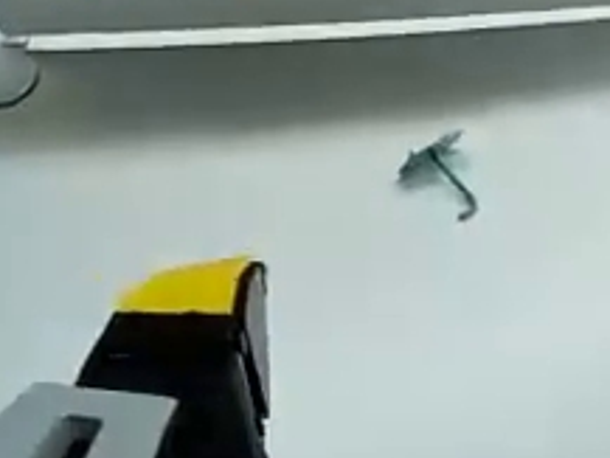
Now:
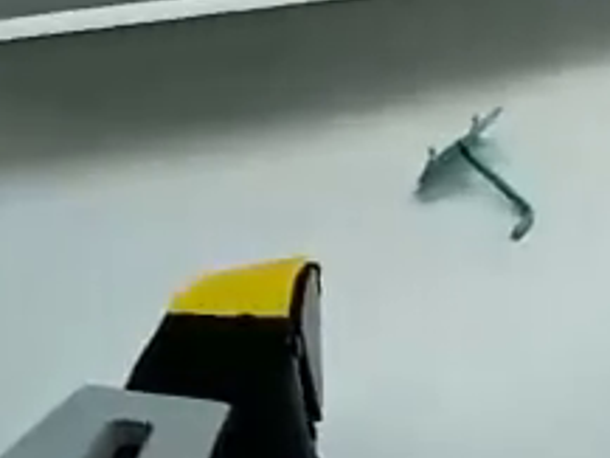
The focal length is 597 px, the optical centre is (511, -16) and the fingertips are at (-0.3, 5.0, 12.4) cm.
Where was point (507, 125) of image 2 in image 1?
[472, 140]
